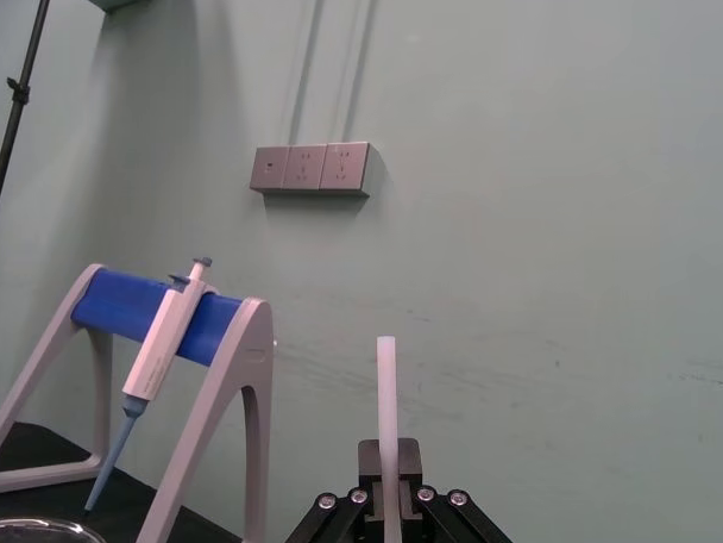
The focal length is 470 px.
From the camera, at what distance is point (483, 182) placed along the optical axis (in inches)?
29.00

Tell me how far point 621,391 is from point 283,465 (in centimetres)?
56.3

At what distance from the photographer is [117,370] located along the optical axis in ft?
3.634

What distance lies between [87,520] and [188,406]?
486mm

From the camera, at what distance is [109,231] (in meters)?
1.230

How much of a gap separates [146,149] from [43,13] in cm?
33.5

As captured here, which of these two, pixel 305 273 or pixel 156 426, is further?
pixel 156 426

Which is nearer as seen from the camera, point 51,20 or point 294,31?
point 294,31

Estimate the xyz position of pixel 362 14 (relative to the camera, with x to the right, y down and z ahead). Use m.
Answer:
(0.001, -0.499, 0.919)

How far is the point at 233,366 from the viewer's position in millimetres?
409

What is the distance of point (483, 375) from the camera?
68.6cm

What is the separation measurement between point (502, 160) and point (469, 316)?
246mm

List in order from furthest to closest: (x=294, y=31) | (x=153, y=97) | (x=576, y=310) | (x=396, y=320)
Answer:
(x=153, y=97) → (x=294, y=31) → (x=396, y=320) → (x=576, y=310)

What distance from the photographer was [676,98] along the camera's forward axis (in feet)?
2.044

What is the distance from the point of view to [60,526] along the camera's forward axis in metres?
0.268

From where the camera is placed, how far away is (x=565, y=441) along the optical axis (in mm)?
616

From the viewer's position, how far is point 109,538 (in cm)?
46.9

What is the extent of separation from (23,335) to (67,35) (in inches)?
38.64

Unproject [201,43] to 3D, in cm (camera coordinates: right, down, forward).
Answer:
(-39.7, -56.5, 116.7)

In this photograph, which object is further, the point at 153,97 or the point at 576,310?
the point at 153,97

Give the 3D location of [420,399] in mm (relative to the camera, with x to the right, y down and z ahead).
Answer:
(92, 200, 726)

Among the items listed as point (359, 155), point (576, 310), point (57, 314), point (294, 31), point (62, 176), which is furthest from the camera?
point (62, 176)

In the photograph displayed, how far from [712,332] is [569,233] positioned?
209mm
